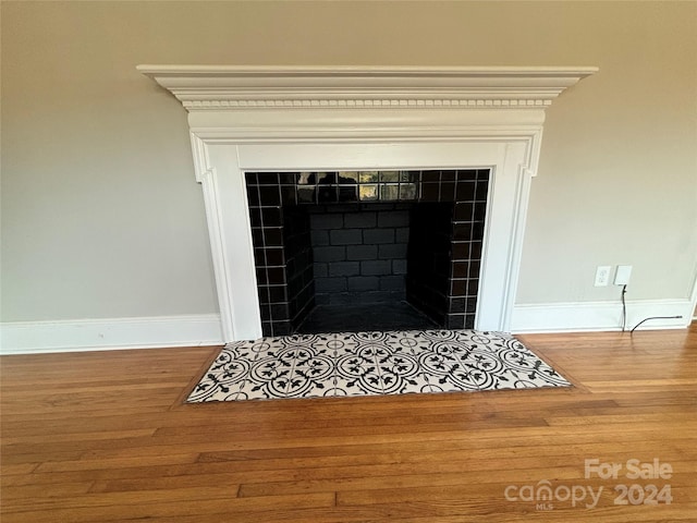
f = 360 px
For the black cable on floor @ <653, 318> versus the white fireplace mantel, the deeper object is the black cable on floor.
